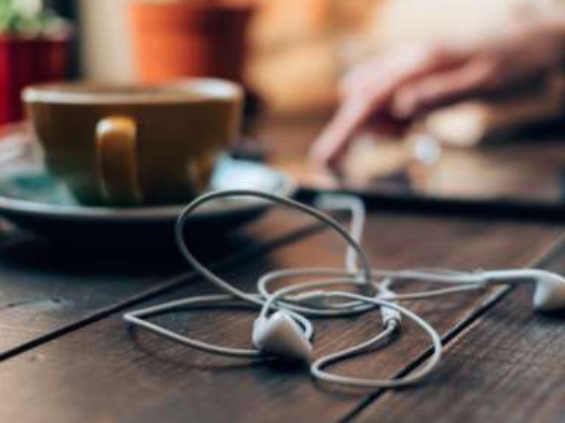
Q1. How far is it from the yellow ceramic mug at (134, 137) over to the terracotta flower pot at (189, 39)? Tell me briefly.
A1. Somewhere around 18.9 inches.

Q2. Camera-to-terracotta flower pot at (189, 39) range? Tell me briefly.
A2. Close to 47.4 inches.

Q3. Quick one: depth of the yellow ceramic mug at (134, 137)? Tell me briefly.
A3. 28.8 inches, roughly.

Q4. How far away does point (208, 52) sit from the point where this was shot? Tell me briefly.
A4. 47.7 inches.

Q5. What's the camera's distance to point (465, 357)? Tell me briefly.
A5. Looks like 24.4 inches.

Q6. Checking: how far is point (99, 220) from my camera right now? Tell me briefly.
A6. Maybe 28.3 inches.

